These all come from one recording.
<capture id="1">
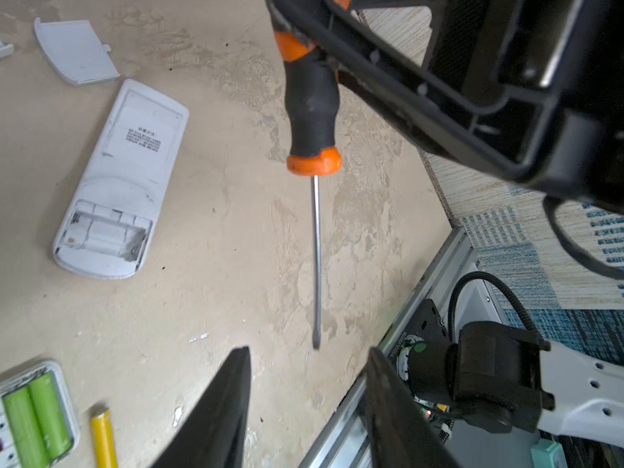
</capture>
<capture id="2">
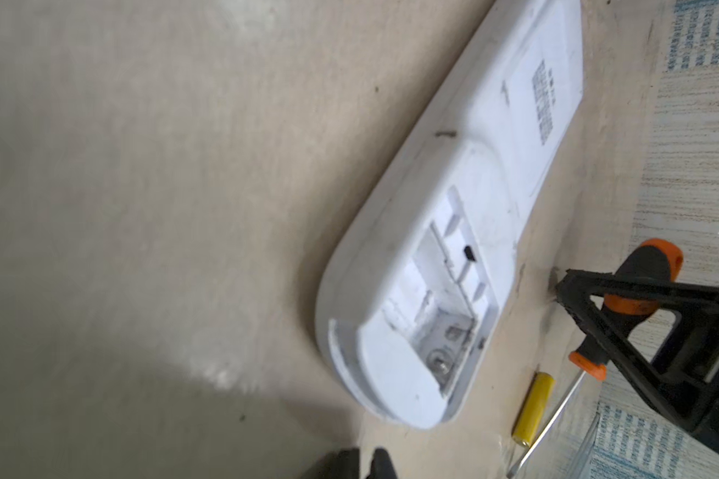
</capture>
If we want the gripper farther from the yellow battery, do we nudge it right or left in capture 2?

left

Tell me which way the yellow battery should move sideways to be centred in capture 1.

right

